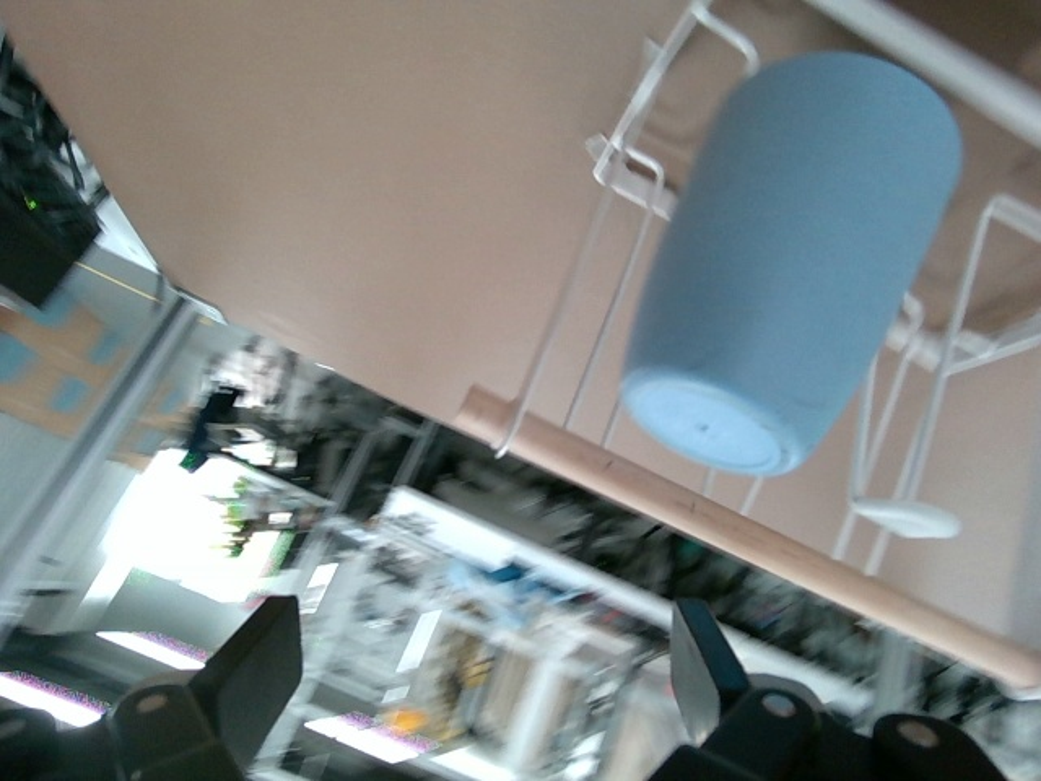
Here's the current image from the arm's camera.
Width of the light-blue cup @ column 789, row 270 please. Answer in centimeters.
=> about 6.7 cm
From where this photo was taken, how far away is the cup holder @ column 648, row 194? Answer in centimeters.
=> about 32.9 cm
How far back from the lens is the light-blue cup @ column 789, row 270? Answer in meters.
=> about 0.157 m
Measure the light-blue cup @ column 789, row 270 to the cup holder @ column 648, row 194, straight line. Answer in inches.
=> about 7.4 in
